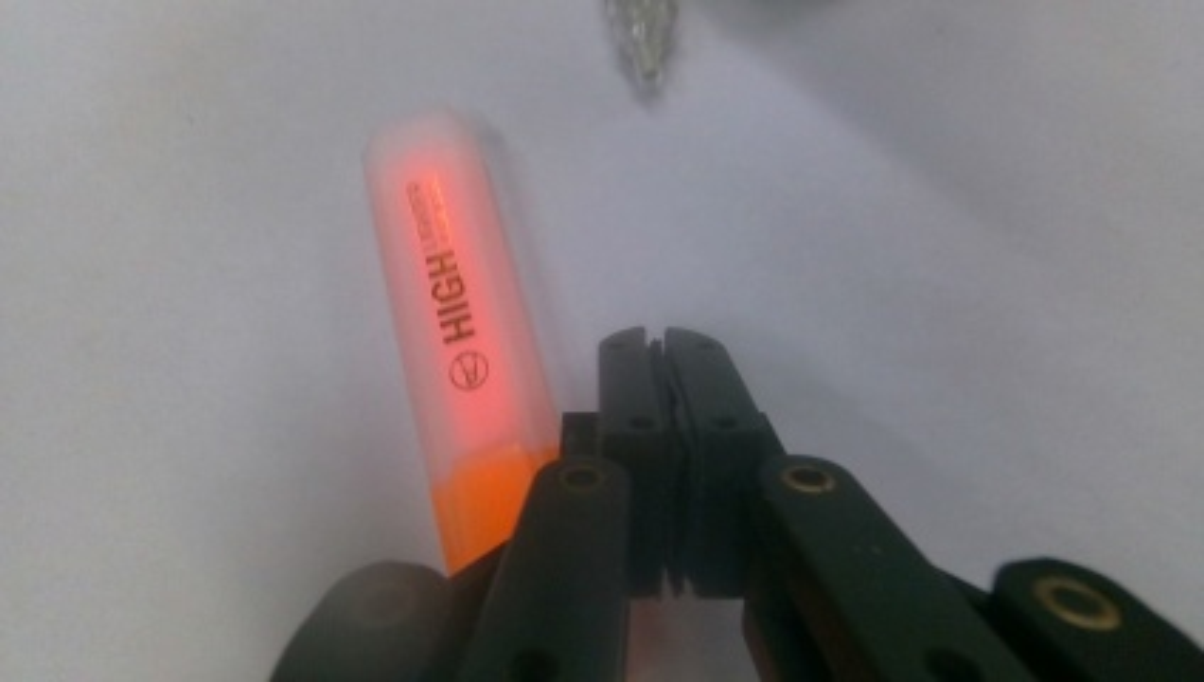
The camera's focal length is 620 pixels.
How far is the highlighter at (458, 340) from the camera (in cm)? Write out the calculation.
Actual span: about 2.5 cm
Edges: (402, 353), (530, 325)
Apparent span = sqrt((530 - 402)^2 + (353 - 325)^2) = 131 px
Distance from the camera = focal length * actual span / apparent span = 620 * 2.5 / 131 = 11.8 cm
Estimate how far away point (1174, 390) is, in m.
0.110
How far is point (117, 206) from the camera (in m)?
0.150
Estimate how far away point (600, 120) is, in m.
0.145
